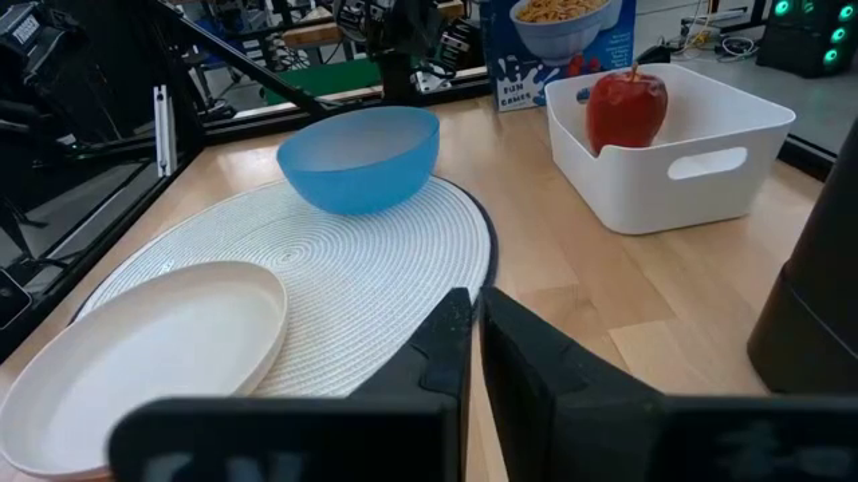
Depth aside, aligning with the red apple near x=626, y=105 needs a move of 17.7cm to the right and 3.0cm up.
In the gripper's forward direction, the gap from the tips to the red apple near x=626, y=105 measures 33.1cm.
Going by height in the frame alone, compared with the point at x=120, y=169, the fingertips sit lower.
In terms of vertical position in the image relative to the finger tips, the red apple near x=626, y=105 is further up.
